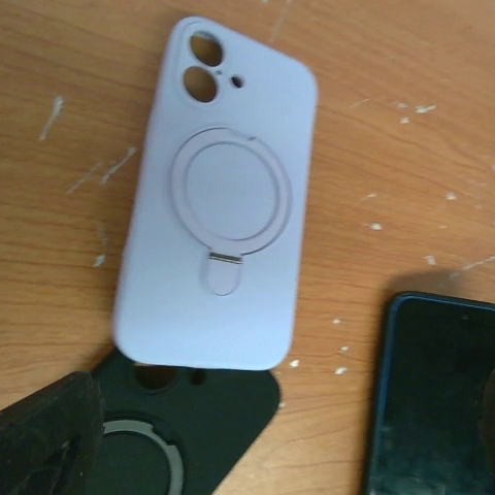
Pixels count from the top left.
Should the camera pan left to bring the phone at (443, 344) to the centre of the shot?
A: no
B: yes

A

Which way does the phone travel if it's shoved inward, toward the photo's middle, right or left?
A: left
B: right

A

